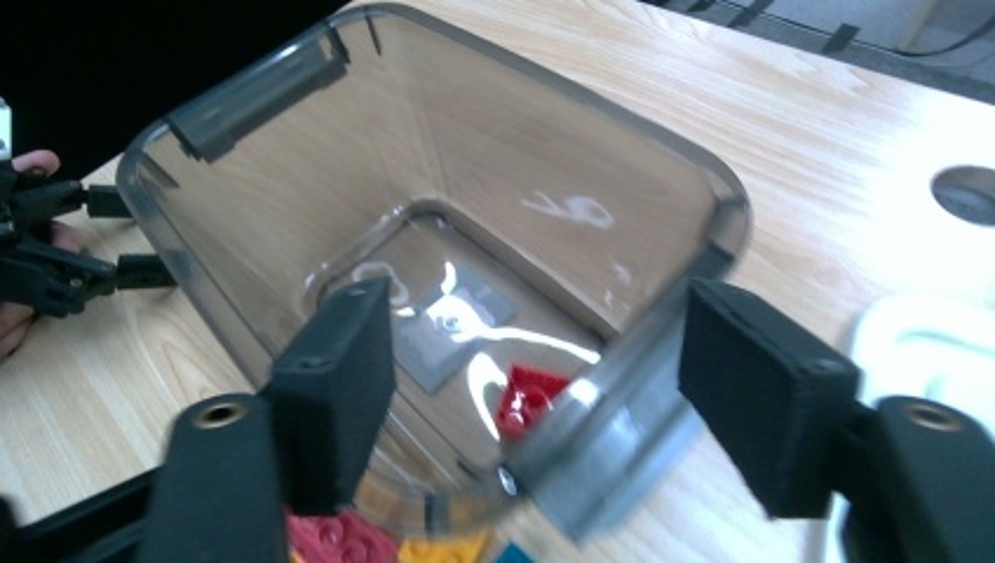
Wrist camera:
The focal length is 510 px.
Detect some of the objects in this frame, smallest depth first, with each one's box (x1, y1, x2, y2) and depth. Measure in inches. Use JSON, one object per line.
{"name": "red plastic block", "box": [495, 364, 570, 439], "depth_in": 10.2}
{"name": "clear gray plastic bin", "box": [117, 5, 749, 537], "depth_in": 12.9}

